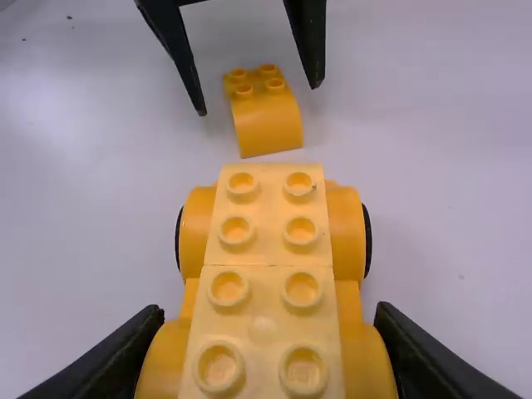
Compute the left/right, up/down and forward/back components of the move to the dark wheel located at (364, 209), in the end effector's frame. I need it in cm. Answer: Using the gripper's own axes, the move from the fingertips to the dark wheel located at (364, 209) is 3.0 centimeters right, 2.6 centimeters up and 2.2 centimeters forward.
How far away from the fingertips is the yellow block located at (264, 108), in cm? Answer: The yellow block located at (264, 108) is 10.0 centimeters away.
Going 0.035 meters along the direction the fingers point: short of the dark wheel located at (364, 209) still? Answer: No.
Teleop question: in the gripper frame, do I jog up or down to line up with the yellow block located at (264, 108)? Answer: To aim directly at the yellow block located at (264, 108), the end effector must shift, in its own frame, up.
